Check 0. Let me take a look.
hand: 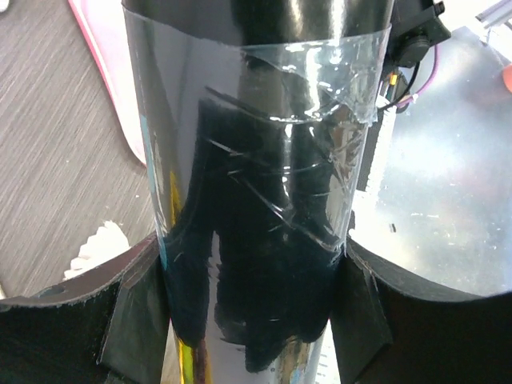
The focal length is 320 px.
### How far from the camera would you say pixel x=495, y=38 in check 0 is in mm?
The depth is 682 millimetres.

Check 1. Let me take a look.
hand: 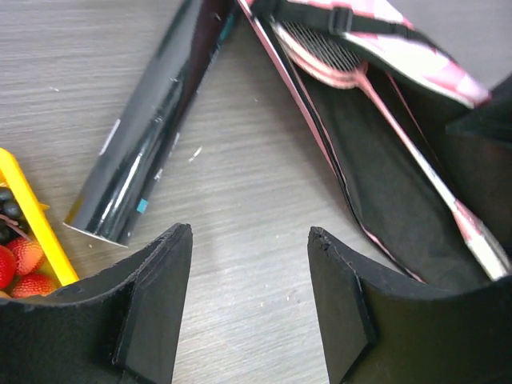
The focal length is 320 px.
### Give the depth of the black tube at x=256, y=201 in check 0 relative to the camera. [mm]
Estimated at 78 millimetres.

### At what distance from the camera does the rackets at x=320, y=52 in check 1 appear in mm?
About 331 millimetres from the camera.

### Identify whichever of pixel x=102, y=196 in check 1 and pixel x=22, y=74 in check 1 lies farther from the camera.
pixel x=22, y=74 in check 1

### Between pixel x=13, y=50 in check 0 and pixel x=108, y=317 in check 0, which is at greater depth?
Pixel x=13, y=50 in check 0.

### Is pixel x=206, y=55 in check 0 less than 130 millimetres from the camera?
Yes.

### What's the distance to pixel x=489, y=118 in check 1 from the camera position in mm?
Close to 293 millimetres.

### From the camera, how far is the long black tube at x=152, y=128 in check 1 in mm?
About 326 millimetres.

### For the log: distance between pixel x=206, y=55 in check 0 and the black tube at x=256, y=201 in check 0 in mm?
Close to 35 millimetres.

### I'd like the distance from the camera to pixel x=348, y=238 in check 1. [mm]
427 millimetres, roughly.

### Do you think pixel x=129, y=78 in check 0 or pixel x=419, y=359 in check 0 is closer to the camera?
Pixel x=419, y=359 in check 0, it seems.

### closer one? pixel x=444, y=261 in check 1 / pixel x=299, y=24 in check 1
Pixel x=299, y=24 in check 1, I think.

